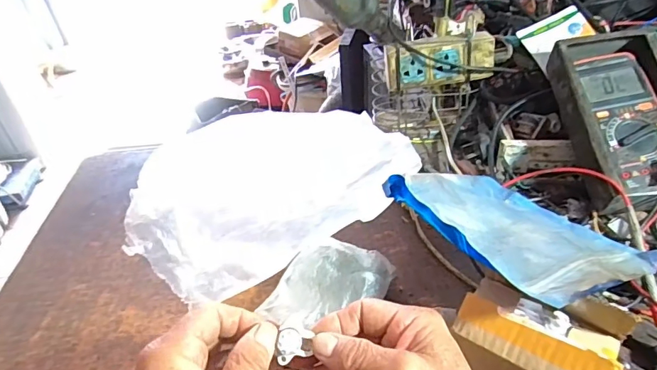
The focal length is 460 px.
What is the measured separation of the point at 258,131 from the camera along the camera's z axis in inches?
22.09

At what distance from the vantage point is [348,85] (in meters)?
1.357

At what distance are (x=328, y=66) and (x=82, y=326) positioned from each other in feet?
6.091

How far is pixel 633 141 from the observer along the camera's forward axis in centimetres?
48.8

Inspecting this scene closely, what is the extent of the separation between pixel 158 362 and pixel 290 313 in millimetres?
173

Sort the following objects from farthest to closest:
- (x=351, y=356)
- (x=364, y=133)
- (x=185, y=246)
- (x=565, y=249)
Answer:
1. (x=364, y=133)
2. (x=185, y=246)
3. (x=565, y=249)
4. (x=351, y=356)

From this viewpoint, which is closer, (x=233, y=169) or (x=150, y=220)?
(x=150, y=220)

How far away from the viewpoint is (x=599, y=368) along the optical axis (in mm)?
294

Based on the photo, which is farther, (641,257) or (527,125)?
(527,125)

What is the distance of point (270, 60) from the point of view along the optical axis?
2809 millimetres

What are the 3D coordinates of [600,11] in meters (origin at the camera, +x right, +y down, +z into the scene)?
(0.445, -0.282, 0.750)

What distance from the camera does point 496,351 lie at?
32.7 cm

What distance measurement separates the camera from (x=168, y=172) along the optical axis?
49.6cm

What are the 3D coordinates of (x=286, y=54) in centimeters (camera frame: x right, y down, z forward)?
(-21.8, -68.9, 249.0)

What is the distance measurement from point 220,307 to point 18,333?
257 mm

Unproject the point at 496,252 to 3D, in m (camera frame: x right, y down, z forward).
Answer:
(0.136, 0.055, 0.367)

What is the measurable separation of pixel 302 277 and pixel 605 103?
39.5 centimetres

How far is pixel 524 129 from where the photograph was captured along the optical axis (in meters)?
0.603

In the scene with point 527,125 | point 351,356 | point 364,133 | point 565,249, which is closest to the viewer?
point 351,356

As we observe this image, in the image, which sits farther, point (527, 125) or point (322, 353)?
point (527, 125)

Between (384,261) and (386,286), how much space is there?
24 millimetres

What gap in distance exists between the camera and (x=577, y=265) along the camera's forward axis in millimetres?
333

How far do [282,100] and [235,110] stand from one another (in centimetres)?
28.5
